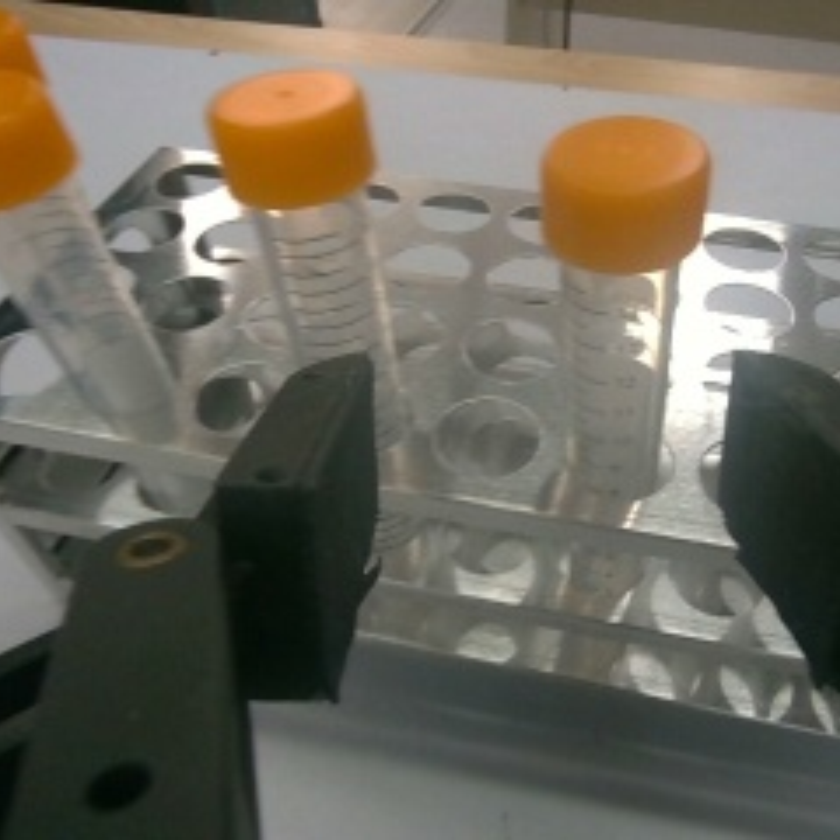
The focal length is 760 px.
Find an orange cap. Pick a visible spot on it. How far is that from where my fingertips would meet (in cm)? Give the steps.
Where the fingertips would meet: pixel (556, 464), depth ≈ 11.2 cm
Orange cap: pixel (628, 162), depth ≈ 9.0 cm
Ahead = object depth − fingertip depth = 9.0 − 11.2 = -2.2 cm
Right of the fingertips ≈ 0.7 cm
Down from the fingertips ≈ -3.7 cm
Total distance = √(ahead² + right² + down²) = √((-2.2)² + 0.7² + (-3.7)²) = 4.4 cm
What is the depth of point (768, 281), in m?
0.170
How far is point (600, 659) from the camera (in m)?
0.170
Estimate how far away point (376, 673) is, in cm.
18.3
